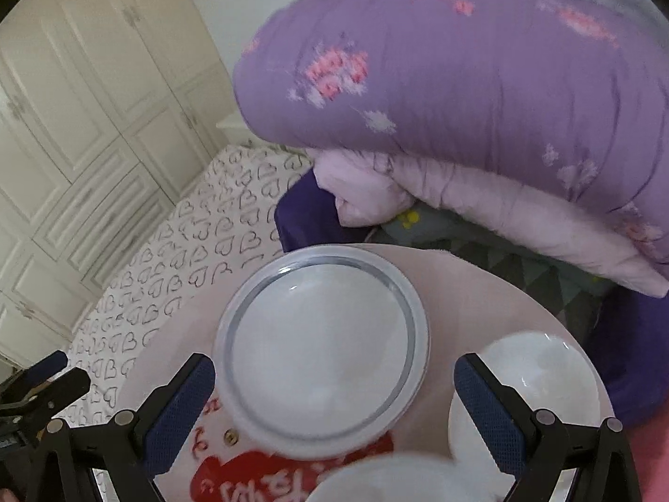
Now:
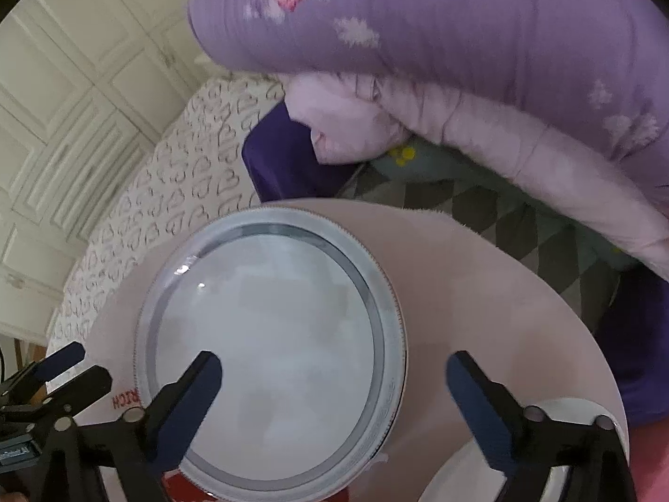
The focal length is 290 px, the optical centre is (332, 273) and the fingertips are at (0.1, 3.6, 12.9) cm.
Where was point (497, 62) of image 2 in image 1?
[477, 140]
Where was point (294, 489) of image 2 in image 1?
[341, 438]
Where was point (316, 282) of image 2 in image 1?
[358, 295]
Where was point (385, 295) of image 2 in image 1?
[414, 298]
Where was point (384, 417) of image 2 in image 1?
[412, 385]
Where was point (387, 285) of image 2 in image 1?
[415, 291]
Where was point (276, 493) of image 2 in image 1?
[327, 443]
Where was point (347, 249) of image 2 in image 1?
[383, 267]
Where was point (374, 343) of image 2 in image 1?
[407, 331]
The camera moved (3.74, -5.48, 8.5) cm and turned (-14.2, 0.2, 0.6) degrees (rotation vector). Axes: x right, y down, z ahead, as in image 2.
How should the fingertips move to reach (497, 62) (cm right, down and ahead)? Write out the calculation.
Match in image 1: (477, 140)
Lens distortion: too large to triangulate
Depth ≈ 16.7 cm
Right of the camera ≈ 14.1 cm
Down from the camera ≈ -18.0 cm
From the fingertips = (right, down, depth) - fingertips = (14.1, -18.0, 16.7) - (0.1, 3.6, 12.9) = (14.0, -21.6, 3.8) cm
Between the fingers? no
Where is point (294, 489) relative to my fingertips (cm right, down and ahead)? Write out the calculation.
Match in image 1: (341, 438)
Lens distortion: too large to triangulate
Depth ≈ 13.2 cm
Right of the camera ≈ -2.2 cm
Down from the camera ≈ 12.4 cm
From the fingertips = (right, down, depth) - fingertips = (-2.2, 12.4, 13.2) - (0.1, 3.6, 12.9) = (-2.3, 8.8, 0.3) cm
Between the fingers? no
